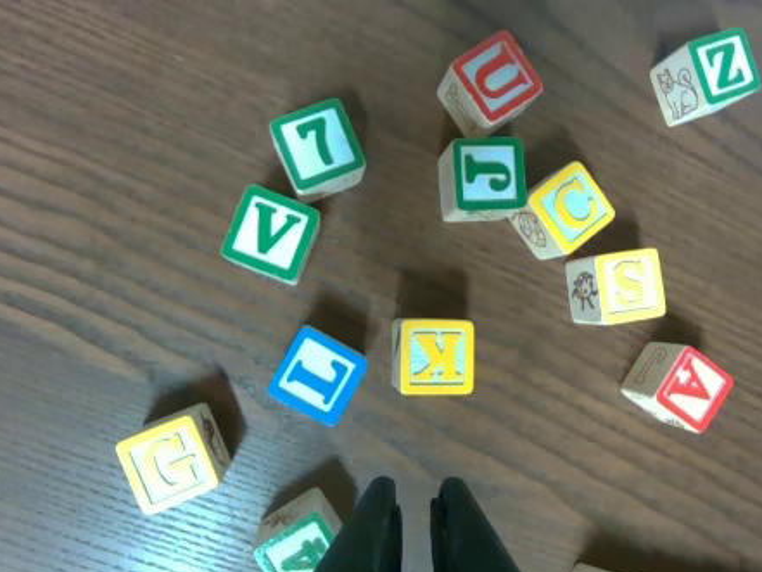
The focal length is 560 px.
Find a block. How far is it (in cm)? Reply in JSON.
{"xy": [175, 458], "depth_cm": 21.1}
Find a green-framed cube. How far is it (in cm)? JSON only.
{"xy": [275, 225], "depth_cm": 21.6}
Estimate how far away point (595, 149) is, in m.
0.27
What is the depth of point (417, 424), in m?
0.26
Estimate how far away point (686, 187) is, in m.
0.28
